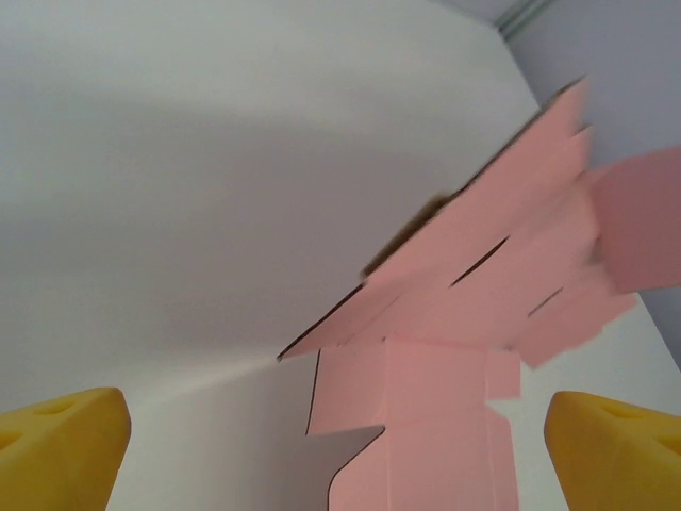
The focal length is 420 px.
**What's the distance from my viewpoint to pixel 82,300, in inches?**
7.9 inches

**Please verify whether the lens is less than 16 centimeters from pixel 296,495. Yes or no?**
no

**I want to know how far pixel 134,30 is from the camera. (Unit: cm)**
28.4 centimeters

